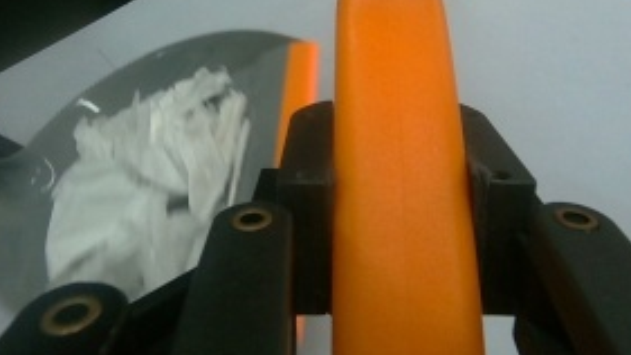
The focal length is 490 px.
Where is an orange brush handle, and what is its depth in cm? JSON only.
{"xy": [405, 295], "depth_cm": 7.3}
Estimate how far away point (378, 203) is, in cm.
8.0
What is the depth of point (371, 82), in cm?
9.1
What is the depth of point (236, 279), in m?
0.058
